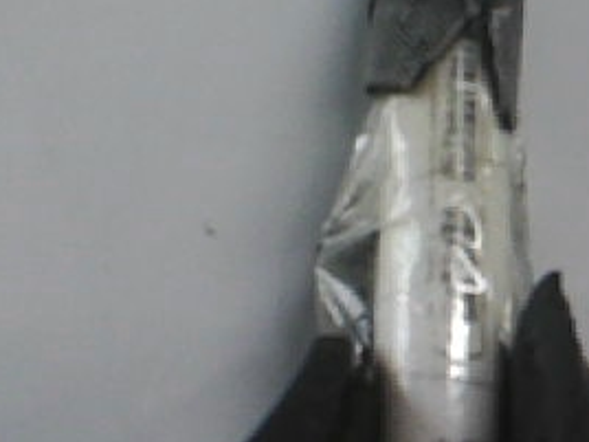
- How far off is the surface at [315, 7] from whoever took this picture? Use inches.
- About 6.3 inches
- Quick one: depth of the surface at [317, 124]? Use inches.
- About 6.2 inches
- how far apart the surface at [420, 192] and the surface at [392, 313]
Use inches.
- About 0.6 inches
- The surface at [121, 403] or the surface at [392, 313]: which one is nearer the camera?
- The surface at [392, 313]
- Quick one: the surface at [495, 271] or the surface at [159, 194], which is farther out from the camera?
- The surface at [159, 194]
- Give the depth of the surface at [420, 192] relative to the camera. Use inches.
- About 4.8 inches
